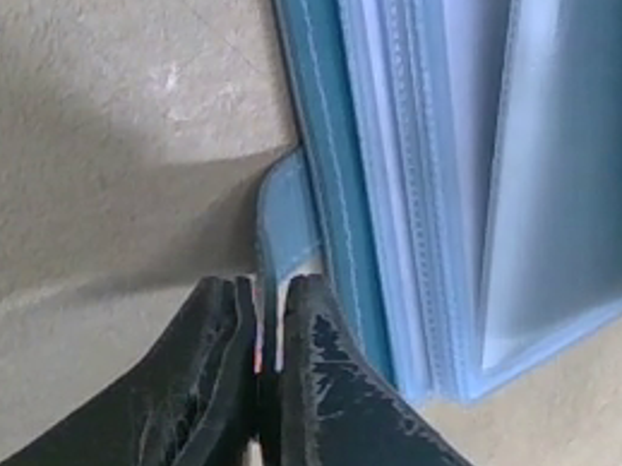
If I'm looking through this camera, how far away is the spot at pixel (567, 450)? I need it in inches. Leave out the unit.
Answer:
9.9
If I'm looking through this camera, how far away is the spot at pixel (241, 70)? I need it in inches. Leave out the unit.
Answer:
6.3
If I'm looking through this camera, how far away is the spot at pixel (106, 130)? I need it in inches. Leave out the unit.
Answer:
6.0
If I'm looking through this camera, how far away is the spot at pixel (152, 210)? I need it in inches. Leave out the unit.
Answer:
6.4
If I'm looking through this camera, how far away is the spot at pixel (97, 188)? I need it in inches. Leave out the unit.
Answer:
6.1
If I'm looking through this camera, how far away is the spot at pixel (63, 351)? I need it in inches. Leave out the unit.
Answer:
6.5
